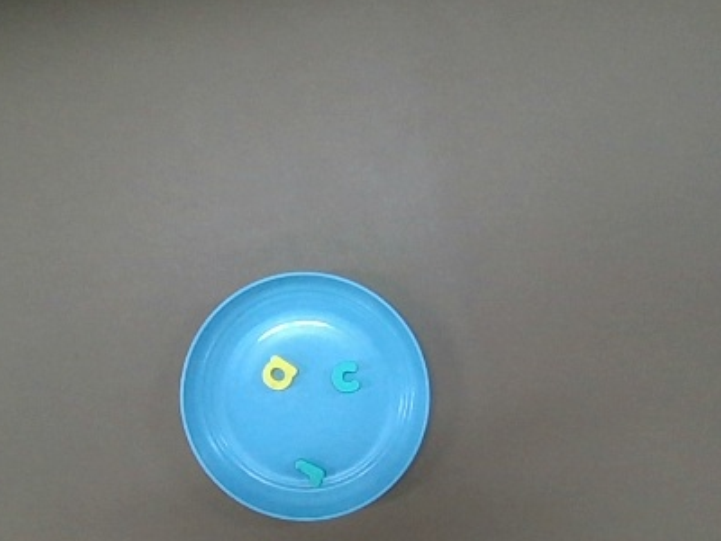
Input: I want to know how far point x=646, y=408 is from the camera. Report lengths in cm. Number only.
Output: 57.7
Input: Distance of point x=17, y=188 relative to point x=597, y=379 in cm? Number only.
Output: 50.6
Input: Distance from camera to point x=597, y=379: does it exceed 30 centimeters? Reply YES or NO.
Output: YES
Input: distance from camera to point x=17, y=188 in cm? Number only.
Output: 57.3
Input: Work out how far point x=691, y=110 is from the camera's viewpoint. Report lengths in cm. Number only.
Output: 59.1
